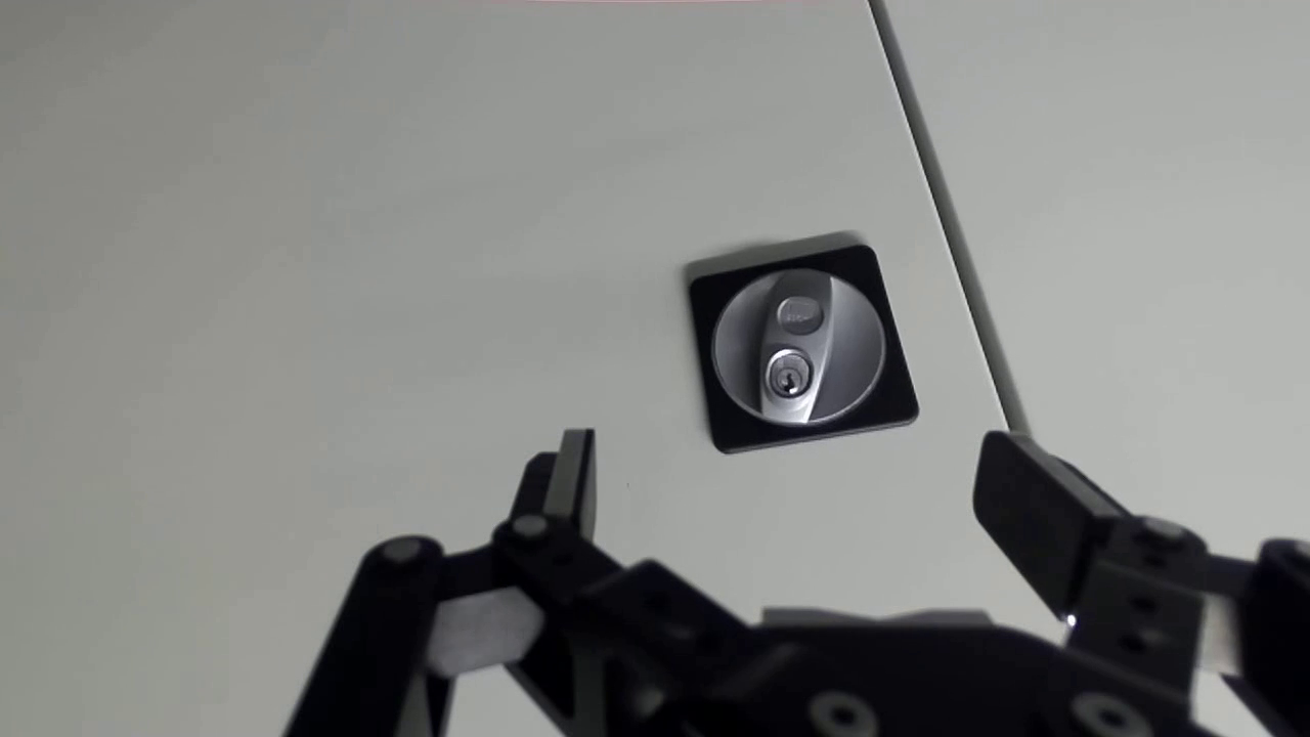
### How far is the black plate from me, looking through this camera?
about 11.7in

### Determine whether the black plate is wider than 2in. (yes/no)
yes

